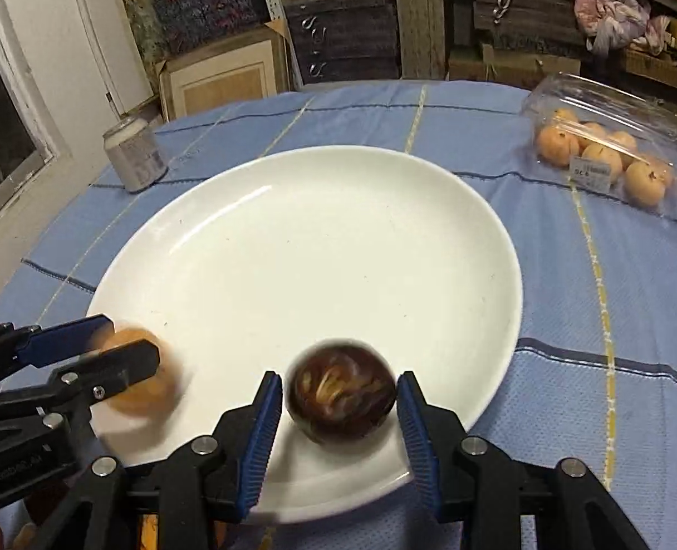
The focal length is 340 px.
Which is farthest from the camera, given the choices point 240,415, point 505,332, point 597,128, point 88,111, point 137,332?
point 88,111

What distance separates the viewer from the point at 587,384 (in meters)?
0.13

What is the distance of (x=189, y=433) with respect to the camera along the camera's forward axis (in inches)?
5.80

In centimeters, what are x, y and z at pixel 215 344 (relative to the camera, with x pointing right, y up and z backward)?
(-7.2, -4.0, -18.7)

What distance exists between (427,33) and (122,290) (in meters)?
1.21

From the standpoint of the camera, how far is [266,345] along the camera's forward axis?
18.1cm

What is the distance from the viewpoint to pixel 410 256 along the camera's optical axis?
20.5 centimetres

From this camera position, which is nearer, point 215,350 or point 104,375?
point 104,375

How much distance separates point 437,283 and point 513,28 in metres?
1.13

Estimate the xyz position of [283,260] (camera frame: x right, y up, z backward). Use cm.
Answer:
(-3.6, 0.9, -22.3)

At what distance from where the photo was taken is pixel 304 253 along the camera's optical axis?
224mm

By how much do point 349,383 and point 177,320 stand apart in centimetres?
13.9

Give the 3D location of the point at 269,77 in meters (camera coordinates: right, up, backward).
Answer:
(-0.251, 0.730, -1.088)

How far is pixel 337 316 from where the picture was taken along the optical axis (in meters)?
0.19

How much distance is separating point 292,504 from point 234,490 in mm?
49

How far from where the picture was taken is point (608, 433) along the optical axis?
114mm

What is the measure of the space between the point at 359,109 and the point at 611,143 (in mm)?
299

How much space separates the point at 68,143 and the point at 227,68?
27.64 inches

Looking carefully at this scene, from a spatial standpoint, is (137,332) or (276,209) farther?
(276,209)

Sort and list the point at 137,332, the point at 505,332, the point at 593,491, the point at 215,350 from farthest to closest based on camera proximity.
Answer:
the point at 215,350
the point at 137,332
the point at 505,332
the point at 593,491

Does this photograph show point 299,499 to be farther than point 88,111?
No

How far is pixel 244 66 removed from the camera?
1.08 metres

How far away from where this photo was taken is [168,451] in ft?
0.45
